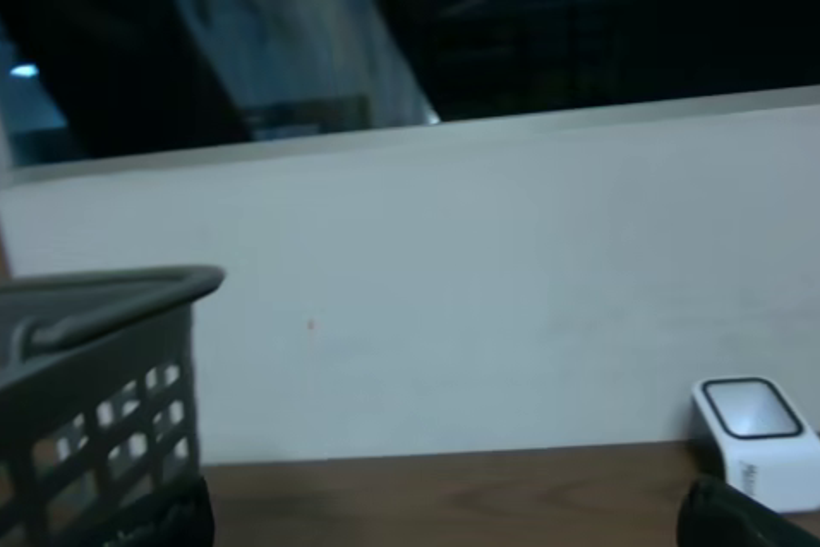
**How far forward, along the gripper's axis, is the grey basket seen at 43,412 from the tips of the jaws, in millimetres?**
About 90 millimetres, forward only.

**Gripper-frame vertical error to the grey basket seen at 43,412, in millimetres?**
Move 47 millimetres down.

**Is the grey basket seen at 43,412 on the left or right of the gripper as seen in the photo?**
Left, I think.

